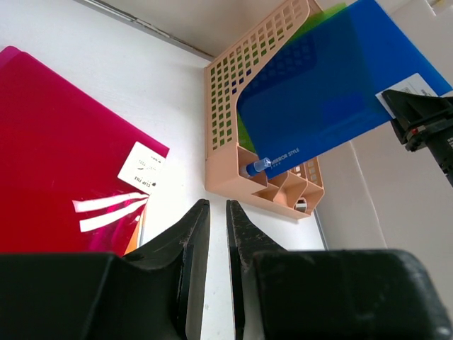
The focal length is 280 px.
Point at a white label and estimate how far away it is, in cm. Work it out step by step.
Location: (140, 169)
Edges: (127, 159), (157, 176)
Size in pixels = √((157 − 127)² + (176 − 159)²) = 34 px
Actual size ≈ 5.0 cm
Depth = focal length × actual size ÷ size in pixels = 280 × 5.0 ÷ 34 = 41.2 cm
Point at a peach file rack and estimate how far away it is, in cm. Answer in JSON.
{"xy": [277, 195], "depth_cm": 66.9}
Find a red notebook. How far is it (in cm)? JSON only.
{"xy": [68, 150], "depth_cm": 34.9}
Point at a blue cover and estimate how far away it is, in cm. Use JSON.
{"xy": [312, 100], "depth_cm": 49.2}
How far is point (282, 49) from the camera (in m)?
0.55
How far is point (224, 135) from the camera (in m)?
0.53
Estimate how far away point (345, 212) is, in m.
0.83
